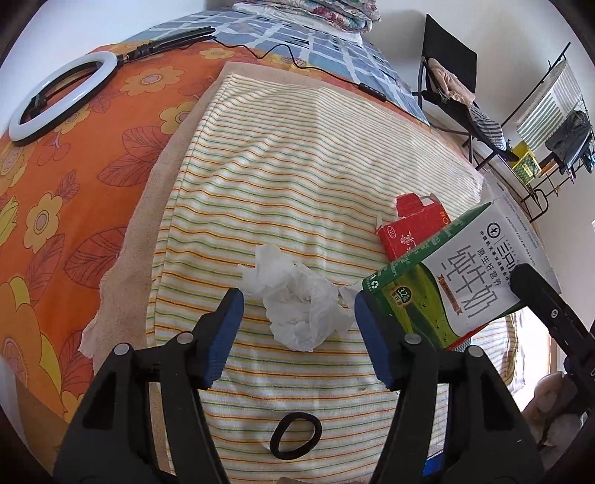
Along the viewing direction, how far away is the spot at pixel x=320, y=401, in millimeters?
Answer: Close to 131 mm.
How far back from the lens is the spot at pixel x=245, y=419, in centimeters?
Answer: About 11.0 cm.
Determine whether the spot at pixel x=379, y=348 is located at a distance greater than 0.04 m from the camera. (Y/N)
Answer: Y
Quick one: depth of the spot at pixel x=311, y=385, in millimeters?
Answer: Somewhere near 134 mm.
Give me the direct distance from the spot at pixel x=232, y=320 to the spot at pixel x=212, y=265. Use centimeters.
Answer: Approximately 6.6 cm.
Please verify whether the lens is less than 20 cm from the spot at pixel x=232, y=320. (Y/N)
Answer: Y
